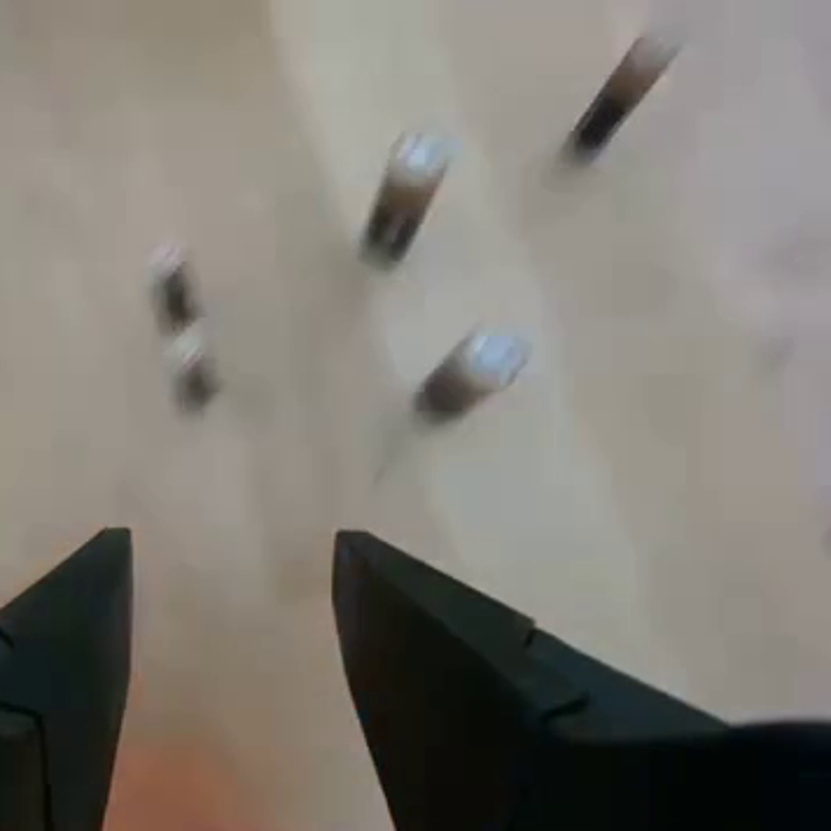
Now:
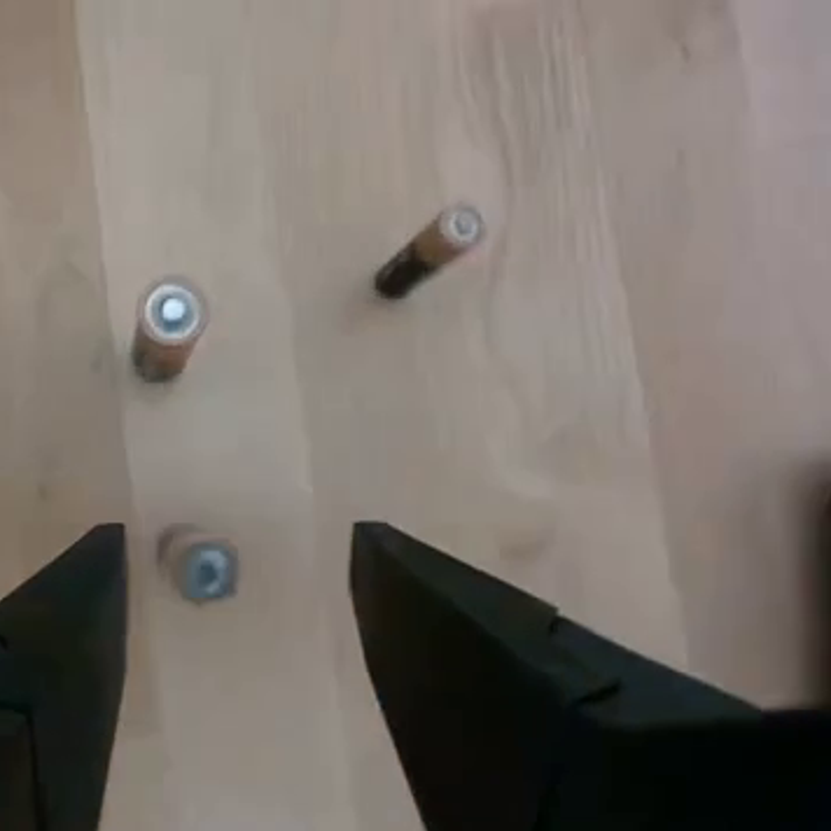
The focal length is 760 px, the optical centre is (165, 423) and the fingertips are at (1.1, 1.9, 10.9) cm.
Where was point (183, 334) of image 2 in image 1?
[429, 175]
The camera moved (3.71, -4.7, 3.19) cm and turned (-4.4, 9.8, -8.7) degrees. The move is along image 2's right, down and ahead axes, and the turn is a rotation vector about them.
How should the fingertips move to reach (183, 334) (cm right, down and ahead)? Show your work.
Match in image 1: (429, 175)
Lens distortion: small
Corrected for the turn = (429, 175) rotated by (4.4, -9.8, 8.7) degrees = (333, 155)
Disparity in y = 155 - 334 = -179 px
Pixels from centre = 155 - 423 = -268 px
Depth = (focal length * move down - pixels from centre * move ahead) / disparity = (760 * (-4.7) - (-268) * 3.19) / (-179) = (-3572 - (-854.92)) / (-179) = -2717.08 / (-179) = 15.2 cm
Right of the camera = (x - centre x) * depth / focal length = (183 - 165) * 15.2 / 760 = 0.4 cm
Down from the camera = (y - centre y) * depth / focal length = (334 - 423) * 15.2 / 760 = -1.8 cm
Offset = (right, down, depth) - fingertips = (0.4, -1.8, 15.2) - (1.1, 1.9, 10.9) = (-0.7, -3.7, 4.3) cm
Is that point where the fingertips would close? no
